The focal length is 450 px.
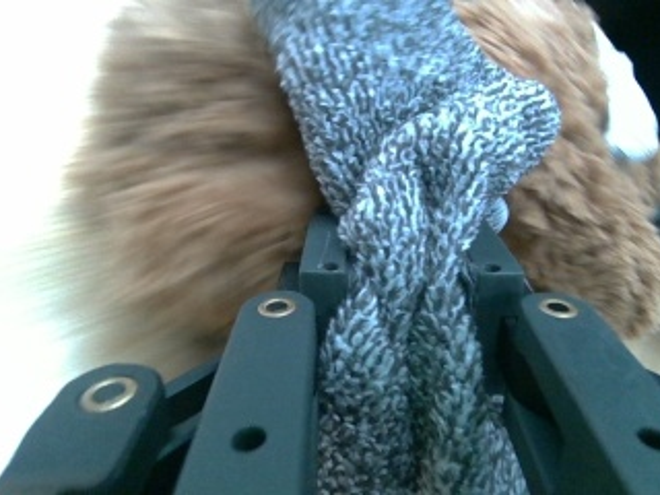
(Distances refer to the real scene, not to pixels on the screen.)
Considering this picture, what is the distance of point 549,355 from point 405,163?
1.66 inches

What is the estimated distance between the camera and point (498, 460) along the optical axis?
77 millimetres

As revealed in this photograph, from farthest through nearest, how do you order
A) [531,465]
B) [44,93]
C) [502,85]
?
[44,93] → [502,85] → [531,465]

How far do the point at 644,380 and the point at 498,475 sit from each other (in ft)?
0.110

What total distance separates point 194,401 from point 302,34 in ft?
0.242

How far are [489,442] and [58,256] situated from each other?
0.156 meters

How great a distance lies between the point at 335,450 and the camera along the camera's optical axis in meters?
0.079

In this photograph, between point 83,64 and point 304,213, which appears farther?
point 83,64

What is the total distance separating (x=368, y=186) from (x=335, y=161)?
0.013 meters

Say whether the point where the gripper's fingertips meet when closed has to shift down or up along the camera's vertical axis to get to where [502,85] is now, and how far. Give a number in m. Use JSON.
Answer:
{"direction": "up", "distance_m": 0.029}

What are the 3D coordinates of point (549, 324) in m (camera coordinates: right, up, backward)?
(0.034, -0.012, -0.067)

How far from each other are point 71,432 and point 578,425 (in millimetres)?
61

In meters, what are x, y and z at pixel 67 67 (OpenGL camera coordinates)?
(-0.124, 0.085, -0.221)

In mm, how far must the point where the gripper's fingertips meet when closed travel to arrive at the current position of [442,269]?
29

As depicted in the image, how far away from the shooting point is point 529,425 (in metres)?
0.067

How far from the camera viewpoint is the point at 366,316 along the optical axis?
3.10 inches

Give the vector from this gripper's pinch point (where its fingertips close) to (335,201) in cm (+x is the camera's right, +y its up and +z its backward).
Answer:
(-1.2, 0.5, 1.1)

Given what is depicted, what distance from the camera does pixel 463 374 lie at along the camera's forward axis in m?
0.076

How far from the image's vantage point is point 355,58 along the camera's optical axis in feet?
0.305

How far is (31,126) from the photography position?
0.632ft

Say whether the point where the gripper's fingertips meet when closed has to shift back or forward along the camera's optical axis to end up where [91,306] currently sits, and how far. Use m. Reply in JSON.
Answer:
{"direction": "forward", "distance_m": 0.053}

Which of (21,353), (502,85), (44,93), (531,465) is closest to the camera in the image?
(531,465)

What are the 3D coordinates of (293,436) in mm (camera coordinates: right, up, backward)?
(-4, -21, -51)

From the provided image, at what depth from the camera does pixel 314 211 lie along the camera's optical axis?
0.336 feet

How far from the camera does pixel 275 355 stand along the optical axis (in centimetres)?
6.4

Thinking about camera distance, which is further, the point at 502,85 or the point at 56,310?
the point at 56,310

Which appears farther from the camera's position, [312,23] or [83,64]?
[83,64]
